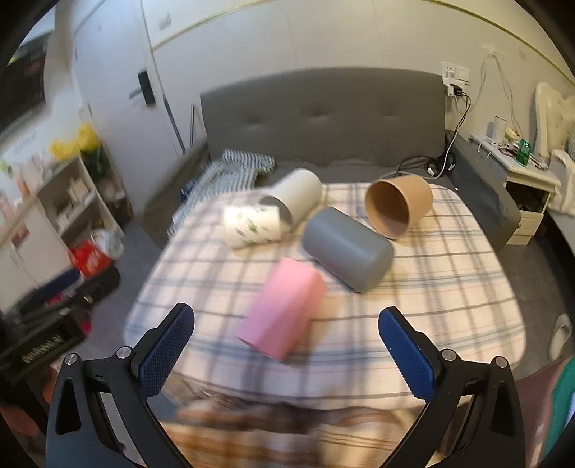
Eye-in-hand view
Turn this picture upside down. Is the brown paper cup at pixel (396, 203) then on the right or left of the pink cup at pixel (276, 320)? Left
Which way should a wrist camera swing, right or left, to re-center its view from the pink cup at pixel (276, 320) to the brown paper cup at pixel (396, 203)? Right
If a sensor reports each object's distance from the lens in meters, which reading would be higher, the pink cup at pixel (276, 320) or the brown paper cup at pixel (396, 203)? The brown paper cup
